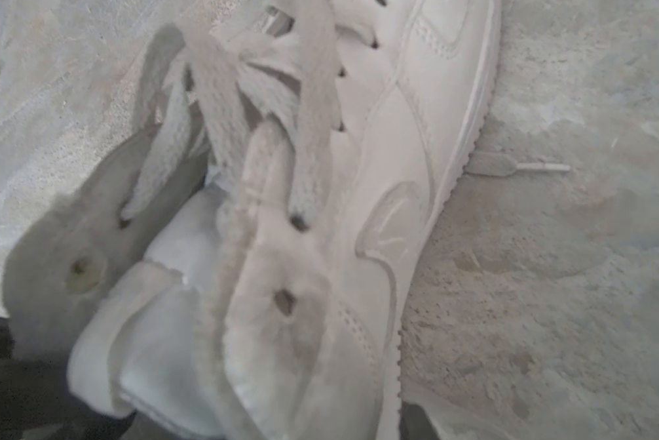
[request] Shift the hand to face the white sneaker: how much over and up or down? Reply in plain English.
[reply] Approximately 0.5 centimeters right and 5.3 centimeters up.
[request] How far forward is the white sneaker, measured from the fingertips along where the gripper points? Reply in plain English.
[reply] 5.5 centimeters or so.
